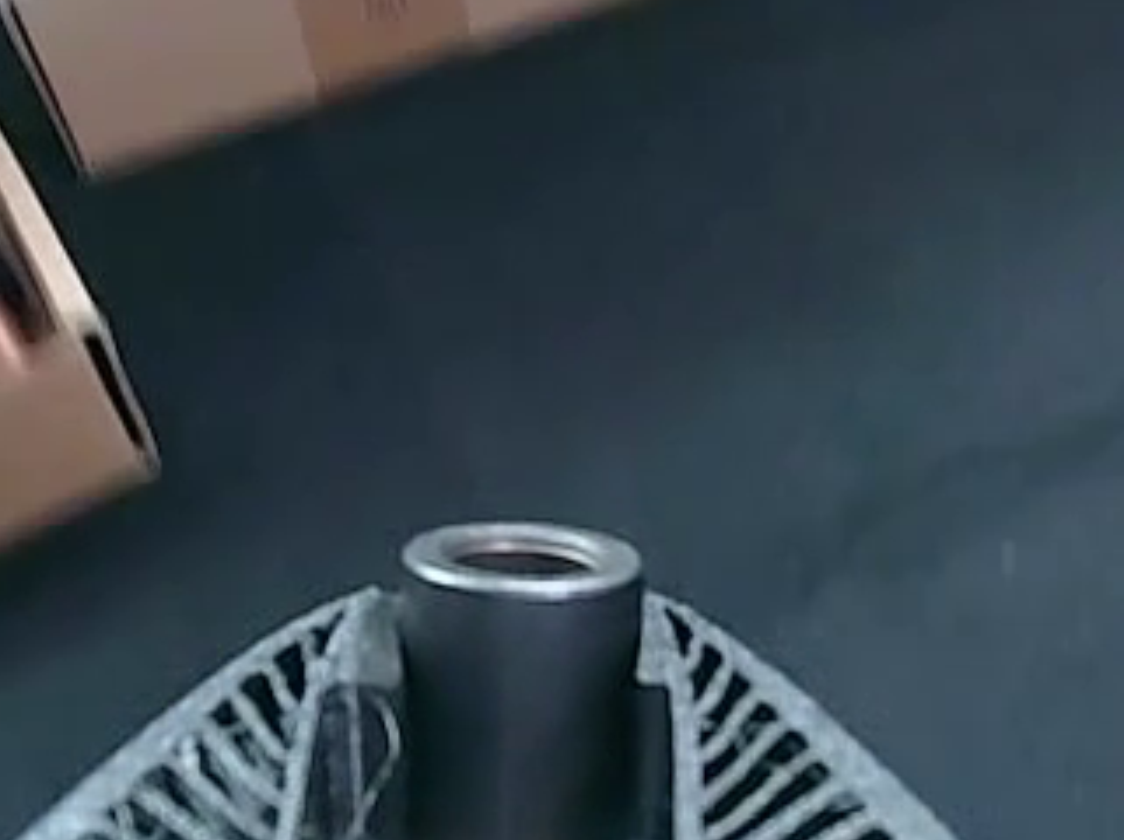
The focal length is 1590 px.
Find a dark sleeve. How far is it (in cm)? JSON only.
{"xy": [516, 799], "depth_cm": 12.4}
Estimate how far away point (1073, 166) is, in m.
0.362
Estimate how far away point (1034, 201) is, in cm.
35.5
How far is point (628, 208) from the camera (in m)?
0.373
